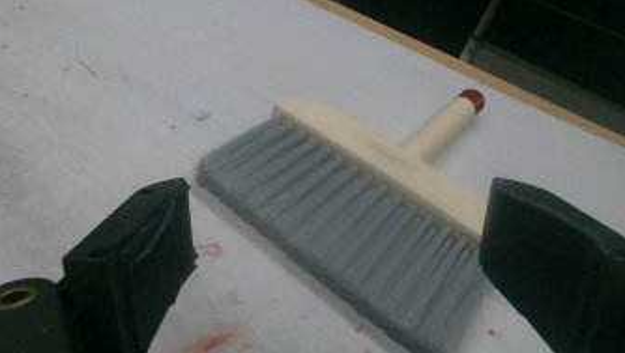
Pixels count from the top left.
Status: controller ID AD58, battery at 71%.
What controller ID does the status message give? AD58
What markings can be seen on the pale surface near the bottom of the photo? There are reddish smudges and scribbles on it.
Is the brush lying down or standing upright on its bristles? The brush is lying down on the surface.
How far does pixel (x=182, y=14) lie from the point of view of this shot in centimetres? 37
How far off is pixel (x=53, y=25) from whoever took this picture in centimetres? 30
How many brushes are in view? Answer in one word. One
Can you tell how much farther the camera is from pixel (x=491, y=58) than from pixel (x=141, y=271) in centimetres? 147
The grey bristles at (x=358, y=232) are how far from the camera in centimetres? 20
